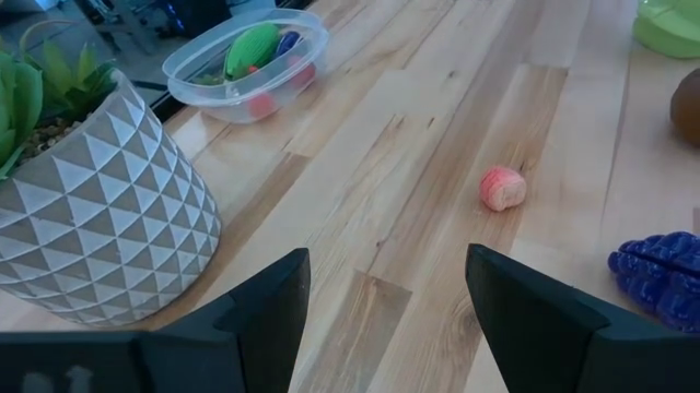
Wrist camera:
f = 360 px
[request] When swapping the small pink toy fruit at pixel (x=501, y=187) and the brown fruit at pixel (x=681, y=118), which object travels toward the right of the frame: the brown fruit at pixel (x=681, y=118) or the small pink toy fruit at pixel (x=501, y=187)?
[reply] the small pink toy fruit
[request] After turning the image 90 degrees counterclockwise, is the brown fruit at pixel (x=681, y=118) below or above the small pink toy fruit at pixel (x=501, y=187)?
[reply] above
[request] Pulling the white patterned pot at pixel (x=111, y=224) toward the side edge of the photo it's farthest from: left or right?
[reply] right
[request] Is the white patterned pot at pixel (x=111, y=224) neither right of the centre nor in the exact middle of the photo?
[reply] yes
